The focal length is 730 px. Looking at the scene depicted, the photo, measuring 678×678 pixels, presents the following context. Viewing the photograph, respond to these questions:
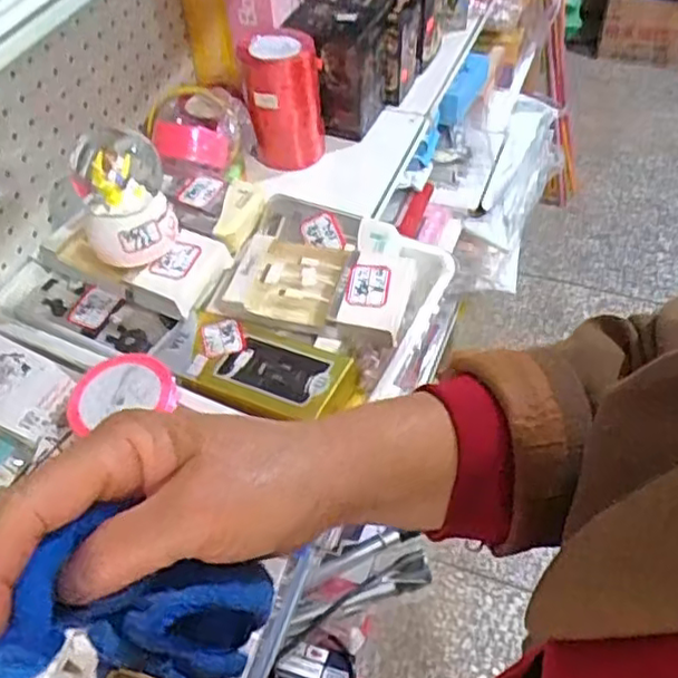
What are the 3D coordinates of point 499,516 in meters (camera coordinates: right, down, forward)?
(0.074, 0.083, 0.338)

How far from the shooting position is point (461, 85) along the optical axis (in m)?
1.315

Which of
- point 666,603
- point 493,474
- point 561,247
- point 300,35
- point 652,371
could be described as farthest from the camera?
point 561,247

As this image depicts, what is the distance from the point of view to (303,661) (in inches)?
40.13

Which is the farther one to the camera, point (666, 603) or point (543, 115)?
point (543, 115)

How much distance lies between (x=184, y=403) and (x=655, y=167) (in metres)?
2.134

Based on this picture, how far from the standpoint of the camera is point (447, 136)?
131.5 centimetres

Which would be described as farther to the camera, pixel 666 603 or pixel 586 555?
pixel 586 555

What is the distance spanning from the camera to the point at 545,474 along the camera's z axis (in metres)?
0.320

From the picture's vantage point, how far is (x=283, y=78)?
2.546ft

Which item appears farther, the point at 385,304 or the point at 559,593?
the point at 385,304

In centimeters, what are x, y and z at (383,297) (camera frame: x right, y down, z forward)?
(3.9, -3.7, 63.5)

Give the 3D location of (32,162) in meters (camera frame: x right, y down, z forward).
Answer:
(-0.299, -0.172, 0.708)

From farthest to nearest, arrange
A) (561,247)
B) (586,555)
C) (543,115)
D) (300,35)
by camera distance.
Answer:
(561,247)
(543,115)
(300,35)
(586,555)

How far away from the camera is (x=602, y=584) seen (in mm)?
226

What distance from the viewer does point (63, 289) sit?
2.296 feet

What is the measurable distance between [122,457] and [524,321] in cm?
165.7

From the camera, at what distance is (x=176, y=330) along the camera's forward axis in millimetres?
666

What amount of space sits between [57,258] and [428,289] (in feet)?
1.160

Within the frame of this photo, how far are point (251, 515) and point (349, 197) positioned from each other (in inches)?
28.69

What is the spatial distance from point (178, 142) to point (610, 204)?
5.585 feet

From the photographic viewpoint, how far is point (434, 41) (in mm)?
991

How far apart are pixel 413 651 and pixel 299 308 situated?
893mm
